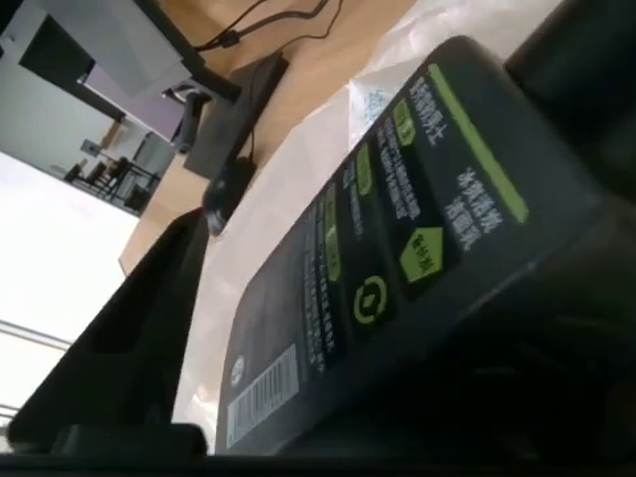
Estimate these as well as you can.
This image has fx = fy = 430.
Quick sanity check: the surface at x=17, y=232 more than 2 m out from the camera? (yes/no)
yes
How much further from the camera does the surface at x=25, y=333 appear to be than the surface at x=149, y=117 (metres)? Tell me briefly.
About 1.87 m.
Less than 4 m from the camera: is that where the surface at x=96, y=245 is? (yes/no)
yes
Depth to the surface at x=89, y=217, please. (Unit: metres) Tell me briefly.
3.08 m.
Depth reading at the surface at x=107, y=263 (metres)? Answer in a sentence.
It's about 3.18 m away.
